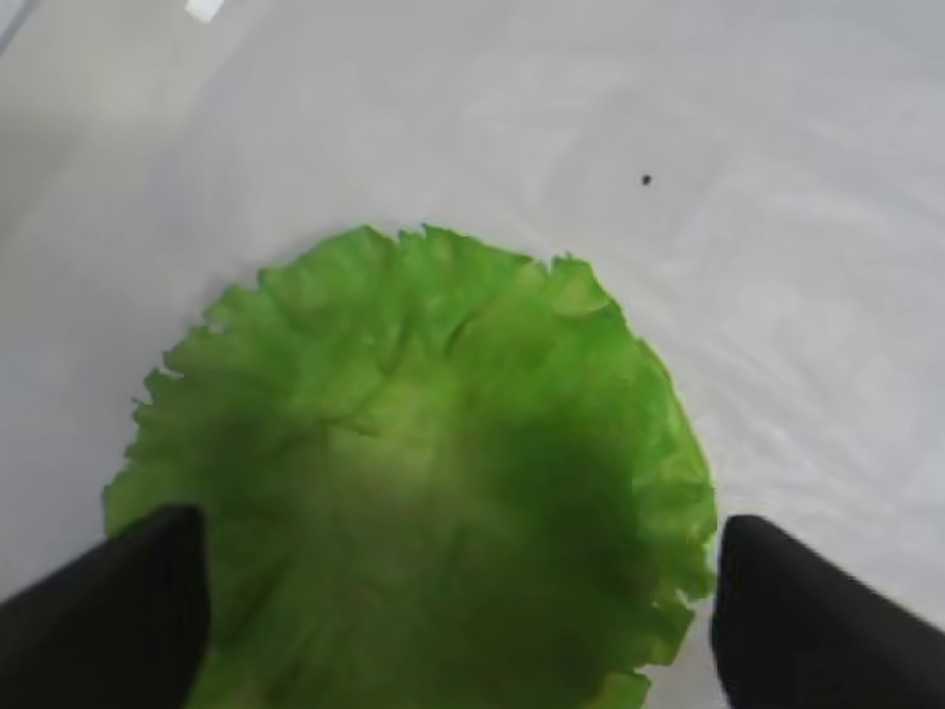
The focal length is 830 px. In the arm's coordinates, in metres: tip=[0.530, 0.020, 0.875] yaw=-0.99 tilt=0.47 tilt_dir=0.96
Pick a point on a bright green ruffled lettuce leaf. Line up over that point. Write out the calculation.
Bright green ruffled lettuce leaf: pixel (417, 527)
Spot straight below the gripper: (508, 521)
Offset right in the picture ≈ -0.018 m
Offset up in the picture ≈ -0.002 m
Picture right, in the arm's axes = (cos(yaw), sin(yaw)) = (cos(-0.99), sin(-0.99)) = (0.549, -0.836)
Picture up, in the arm's axes = (-sin(yaw), cos(yaw)) = (0.836, 0.549)
Move = offset right × picture right + offset up × picture up = -0.018 × (0.549, -0.836) + (-0.002) × (0.836, 0.549) = (-0.012, 0.014) m
Target = tip + move = (0.530, 0.020) + (-0.012, 0.014) = (0.518, 0.034) m
Length of the move = √((-0.012)² + 0.014²) = 0.018 m
Lined up already (within 0.02 m)? 0.018 < 0.02, so yes
